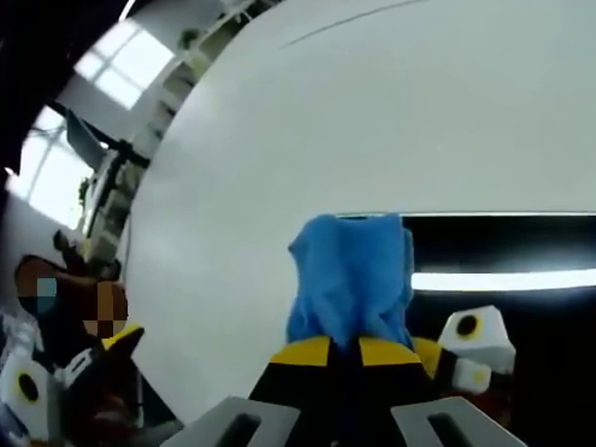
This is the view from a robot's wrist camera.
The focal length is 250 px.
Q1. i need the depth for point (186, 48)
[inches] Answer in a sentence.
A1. Measured from the camera, point (186, 48) is 121.7in away.

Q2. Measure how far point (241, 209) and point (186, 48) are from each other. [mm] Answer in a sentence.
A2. The straight-line distance between point (241, 209) and point (186, 48) is 4361mm.

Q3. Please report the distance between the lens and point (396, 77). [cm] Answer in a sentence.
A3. In this image, the depth of point (396, 77) is roughly 19.5cm.

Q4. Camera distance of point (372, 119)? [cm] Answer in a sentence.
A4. The estimated depth of point (372, 119) from the camera is 19.1cm.

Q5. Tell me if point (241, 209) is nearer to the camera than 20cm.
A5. No.

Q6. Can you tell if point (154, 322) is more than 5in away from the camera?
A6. Yes.

